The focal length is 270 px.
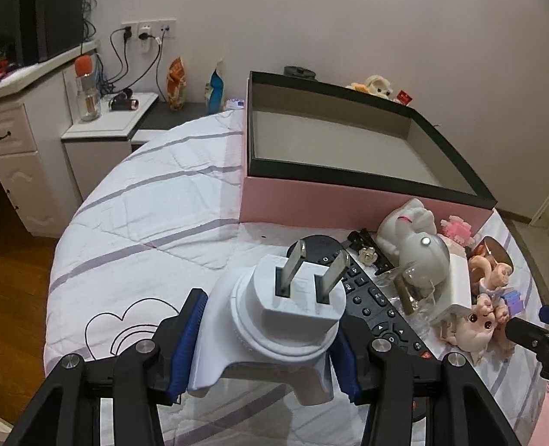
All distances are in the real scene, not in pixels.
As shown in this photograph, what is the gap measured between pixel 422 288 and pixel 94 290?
0.23m

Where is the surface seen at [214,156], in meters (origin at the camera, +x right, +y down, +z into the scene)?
(-0.061, -0.070, 0.265)

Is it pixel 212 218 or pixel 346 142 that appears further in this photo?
pixel 346 142

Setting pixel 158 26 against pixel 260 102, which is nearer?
pixel 260 102

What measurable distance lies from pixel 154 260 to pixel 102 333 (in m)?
0.06

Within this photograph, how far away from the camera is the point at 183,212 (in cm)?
20.4

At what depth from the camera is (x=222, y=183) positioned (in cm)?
23.7

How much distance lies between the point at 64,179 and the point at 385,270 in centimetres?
109.5

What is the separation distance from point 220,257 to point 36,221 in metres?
1.16

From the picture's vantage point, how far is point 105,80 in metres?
0.90

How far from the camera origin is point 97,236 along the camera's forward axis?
170 millimetres

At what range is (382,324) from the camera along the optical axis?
0.479 ft

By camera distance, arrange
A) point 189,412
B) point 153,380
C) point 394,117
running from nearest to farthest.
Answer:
point 153,380, point 189,412, point 394,117

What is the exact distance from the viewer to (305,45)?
92.7cm

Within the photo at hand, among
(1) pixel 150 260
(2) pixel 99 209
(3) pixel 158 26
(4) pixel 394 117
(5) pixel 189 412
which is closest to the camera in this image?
(5) pixel 189 412

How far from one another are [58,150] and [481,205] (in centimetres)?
115.0

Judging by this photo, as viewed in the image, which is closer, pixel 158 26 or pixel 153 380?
pixel 153 380

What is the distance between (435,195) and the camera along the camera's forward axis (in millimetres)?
206

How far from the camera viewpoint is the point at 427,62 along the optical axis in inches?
37.62

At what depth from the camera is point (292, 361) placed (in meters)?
0.07

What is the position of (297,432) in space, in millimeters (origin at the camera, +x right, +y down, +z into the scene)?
(14, 114, 112)

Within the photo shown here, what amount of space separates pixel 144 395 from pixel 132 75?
1.27 m

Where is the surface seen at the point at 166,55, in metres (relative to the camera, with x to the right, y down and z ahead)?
(-0.447, -0.712, 0.898)
